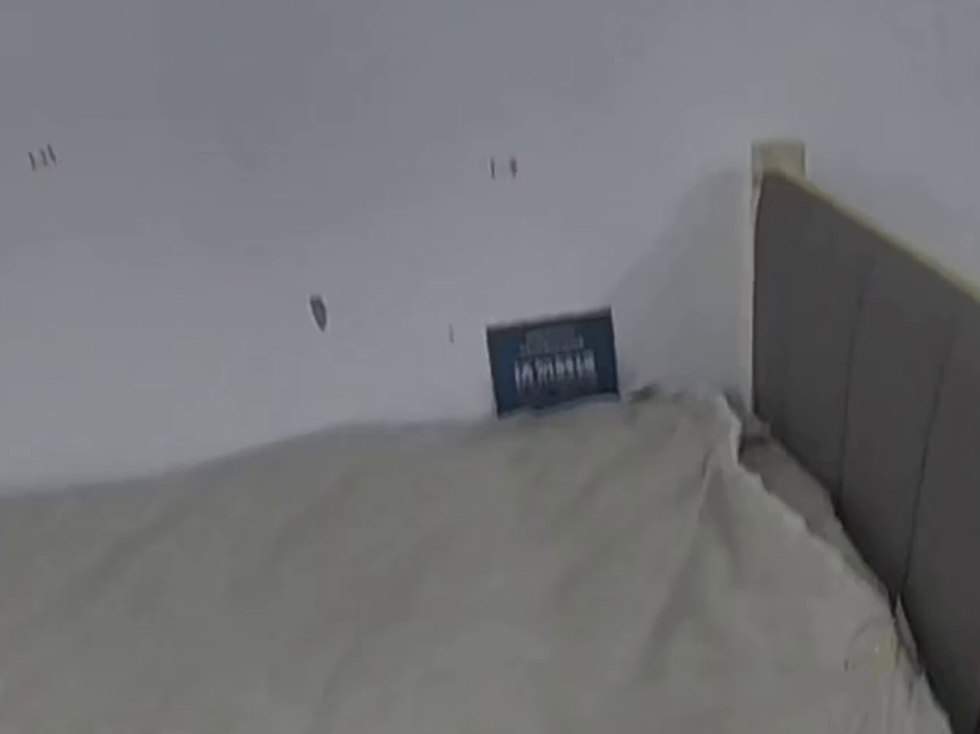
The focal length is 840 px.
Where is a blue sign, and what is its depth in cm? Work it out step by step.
Location: (562, 359)
Endpoints: (492, 372), (616, 354)
Apparent size = sqrt((616 - 492)^2 + (372 - 354)^2) = 125 px
Actual size ≈ 17.7 cm
Distance = focal length * actual size / apparent size = 840 * 17.7 / 125 = 118.9 cm
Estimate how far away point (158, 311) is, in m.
1.03
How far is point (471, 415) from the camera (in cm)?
119.4
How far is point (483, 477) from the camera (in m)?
1.00
